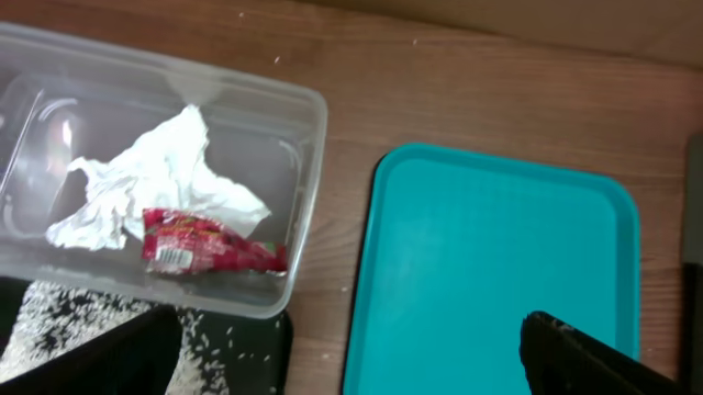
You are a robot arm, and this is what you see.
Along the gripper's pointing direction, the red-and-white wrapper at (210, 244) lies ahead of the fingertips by 8.2 inches.
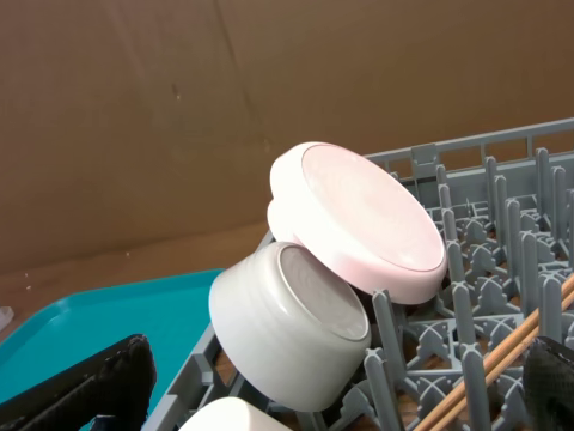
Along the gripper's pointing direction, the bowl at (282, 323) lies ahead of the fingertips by 4.4 inches.
